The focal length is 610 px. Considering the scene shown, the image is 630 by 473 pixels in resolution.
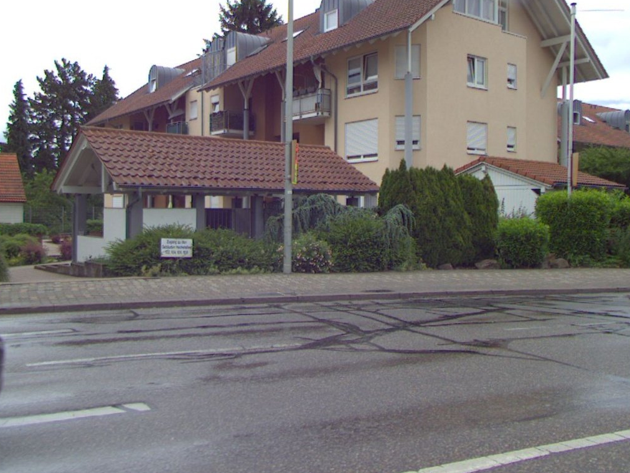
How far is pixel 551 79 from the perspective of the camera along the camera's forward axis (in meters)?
32.8

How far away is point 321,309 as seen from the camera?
14.5 m

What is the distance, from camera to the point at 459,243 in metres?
17.2

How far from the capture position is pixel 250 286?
10908 millimetres

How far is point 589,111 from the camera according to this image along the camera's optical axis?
58834 millimetres

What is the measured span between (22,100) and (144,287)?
65.5m

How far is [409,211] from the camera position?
53.1 ft

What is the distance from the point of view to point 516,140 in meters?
29.7

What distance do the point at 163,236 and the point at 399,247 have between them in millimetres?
5795

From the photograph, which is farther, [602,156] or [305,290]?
[602,156]

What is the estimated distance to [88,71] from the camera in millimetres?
72086

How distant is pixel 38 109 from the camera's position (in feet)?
231

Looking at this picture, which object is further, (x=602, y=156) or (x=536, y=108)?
(x=602, y=156)

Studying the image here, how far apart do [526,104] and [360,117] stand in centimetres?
976

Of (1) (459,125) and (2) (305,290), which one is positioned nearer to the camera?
(2) (305,290)

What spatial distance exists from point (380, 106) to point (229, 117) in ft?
35.4

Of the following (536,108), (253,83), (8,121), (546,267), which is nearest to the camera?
(546,267)

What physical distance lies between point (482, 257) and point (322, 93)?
13.7m

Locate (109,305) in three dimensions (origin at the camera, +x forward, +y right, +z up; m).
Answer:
(9.08, -3.12, -1.02)

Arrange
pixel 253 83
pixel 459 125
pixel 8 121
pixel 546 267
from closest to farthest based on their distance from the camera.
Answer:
1. pixel 546 267
2. pixel 459 125
3. pixel 253 83
4. pixel 8 121

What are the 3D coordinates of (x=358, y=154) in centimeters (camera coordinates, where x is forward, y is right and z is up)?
(2656, 182, 335)

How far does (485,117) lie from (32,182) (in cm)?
4917

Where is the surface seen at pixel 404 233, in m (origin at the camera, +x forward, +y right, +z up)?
(15.39, 2.14, 0.09)
